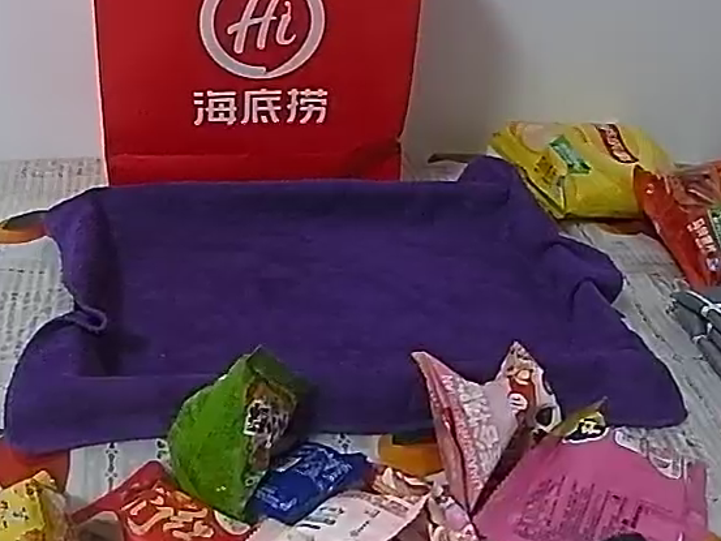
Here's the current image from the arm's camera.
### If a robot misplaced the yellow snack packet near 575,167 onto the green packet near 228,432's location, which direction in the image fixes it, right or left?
right

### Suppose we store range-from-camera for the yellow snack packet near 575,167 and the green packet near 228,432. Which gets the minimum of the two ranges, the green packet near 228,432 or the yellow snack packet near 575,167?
the green packet

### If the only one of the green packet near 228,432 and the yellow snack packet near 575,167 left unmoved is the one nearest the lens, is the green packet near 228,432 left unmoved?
yes

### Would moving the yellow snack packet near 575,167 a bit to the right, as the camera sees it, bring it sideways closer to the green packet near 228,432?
no

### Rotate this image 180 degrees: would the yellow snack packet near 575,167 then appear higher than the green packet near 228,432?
no

